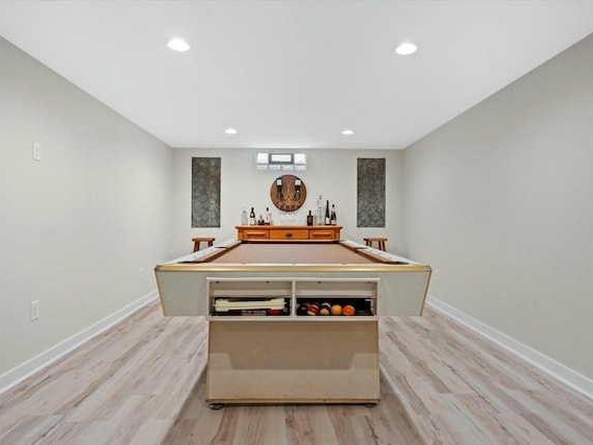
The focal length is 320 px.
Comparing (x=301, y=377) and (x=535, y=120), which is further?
(x=535, y=120)

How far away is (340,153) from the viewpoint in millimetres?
5199

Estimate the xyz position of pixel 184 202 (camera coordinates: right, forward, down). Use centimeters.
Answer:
(-181, 515, -32)

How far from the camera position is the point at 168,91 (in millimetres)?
2873

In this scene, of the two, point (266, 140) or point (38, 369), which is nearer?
point (38, 369)

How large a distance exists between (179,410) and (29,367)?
129 centimetres

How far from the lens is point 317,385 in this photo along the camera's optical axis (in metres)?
1.84

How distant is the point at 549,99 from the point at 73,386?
389 cm

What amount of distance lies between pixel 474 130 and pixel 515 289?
1613 millimetres

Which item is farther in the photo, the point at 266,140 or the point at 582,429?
the point at 266,140

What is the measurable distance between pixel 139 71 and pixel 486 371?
11.4 ft

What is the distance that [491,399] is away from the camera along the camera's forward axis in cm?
193

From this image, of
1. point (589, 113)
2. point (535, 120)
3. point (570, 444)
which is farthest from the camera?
point (535, 120)

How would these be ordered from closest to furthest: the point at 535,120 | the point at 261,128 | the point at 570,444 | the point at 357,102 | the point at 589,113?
1. the point at 570,444
2. the point at 589,113
3. the point at 535,120
4. the point at 357,102
5. the point at 261,128

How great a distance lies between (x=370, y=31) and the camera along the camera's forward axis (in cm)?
196

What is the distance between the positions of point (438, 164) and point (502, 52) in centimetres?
193

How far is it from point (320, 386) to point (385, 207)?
382 centimetres

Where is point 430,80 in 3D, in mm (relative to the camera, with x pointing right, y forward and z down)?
(1122, 2631, -1183)

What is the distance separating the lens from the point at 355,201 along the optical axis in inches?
205

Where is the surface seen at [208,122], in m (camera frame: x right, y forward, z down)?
(-1.04, 3.77, -1.19)

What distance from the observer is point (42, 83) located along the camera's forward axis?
7.90 feet

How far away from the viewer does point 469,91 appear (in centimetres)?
285

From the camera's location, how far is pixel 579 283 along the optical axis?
6.88 ft
